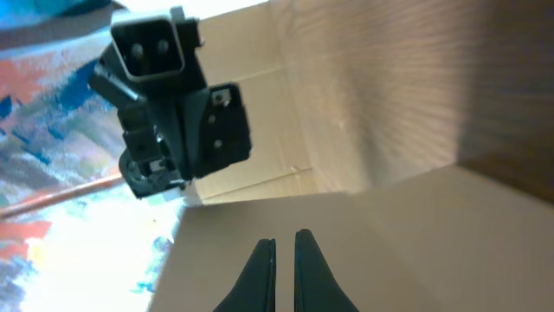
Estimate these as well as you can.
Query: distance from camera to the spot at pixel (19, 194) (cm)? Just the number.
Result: 95.6
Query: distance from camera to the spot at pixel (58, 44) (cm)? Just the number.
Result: 85.5
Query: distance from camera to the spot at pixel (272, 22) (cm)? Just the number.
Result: 92.3
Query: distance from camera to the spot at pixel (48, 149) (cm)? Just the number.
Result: 93.0
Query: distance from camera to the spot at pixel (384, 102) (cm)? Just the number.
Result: 32.9
